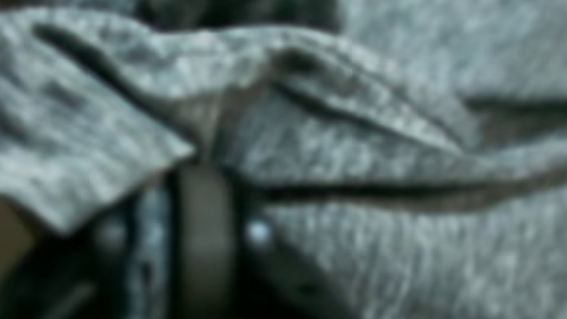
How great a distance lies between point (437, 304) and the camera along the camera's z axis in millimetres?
139

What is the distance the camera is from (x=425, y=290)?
0.138 meters

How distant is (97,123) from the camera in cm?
9.5

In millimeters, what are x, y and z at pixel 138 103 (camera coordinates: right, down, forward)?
(-27, -10, 101)

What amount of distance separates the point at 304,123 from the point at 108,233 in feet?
0.183

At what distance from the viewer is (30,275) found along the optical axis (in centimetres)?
8.2

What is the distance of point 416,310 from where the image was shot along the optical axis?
13.8cm

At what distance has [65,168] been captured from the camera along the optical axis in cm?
9.0

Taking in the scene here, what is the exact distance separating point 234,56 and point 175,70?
0.013 m

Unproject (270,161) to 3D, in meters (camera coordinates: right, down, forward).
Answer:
(-0.003, 0.001, 0.127)

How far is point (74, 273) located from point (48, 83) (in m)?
0.033

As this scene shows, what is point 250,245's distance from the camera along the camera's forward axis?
0.094m

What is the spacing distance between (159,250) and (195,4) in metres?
0.058

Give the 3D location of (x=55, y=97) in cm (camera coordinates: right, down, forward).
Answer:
(-3.9, -1.1, 9.3)

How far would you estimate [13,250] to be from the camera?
0.123 metres

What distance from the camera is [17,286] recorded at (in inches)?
3.09
